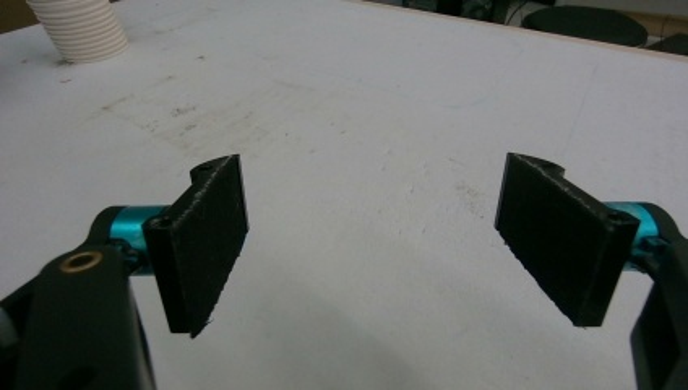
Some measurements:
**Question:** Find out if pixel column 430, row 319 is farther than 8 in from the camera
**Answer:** No.

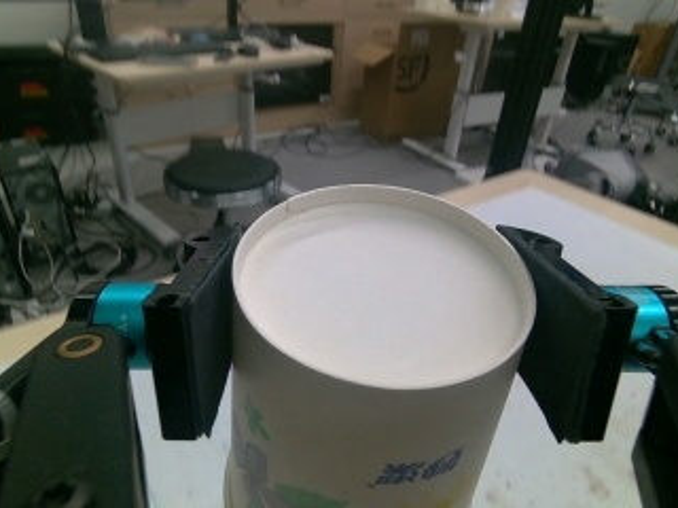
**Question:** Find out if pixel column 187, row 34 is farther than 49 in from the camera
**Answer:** Yes.

